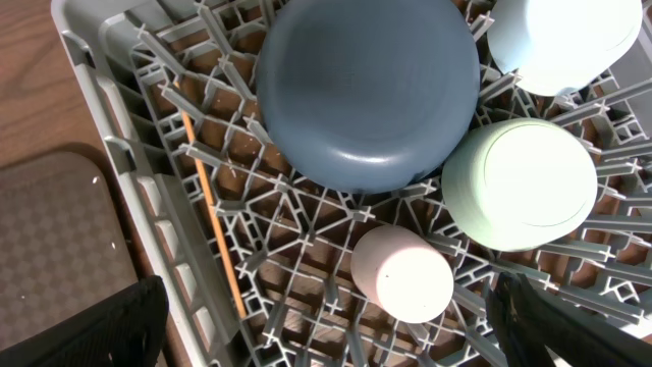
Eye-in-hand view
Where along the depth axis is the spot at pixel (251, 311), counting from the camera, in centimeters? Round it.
I'd estimate 33 centimeters.
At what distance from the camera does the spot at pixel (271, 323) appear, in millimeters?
That's 296 millimeters.
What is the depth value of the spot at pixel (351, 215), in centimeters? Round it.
That's 33 centimeters.
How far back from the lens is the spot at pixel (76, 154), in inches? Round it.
Close to 14 inches.
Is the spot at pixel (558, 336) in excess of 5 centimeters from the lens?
Yes.
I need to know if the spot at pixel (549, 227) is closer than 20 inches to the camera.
Yes.
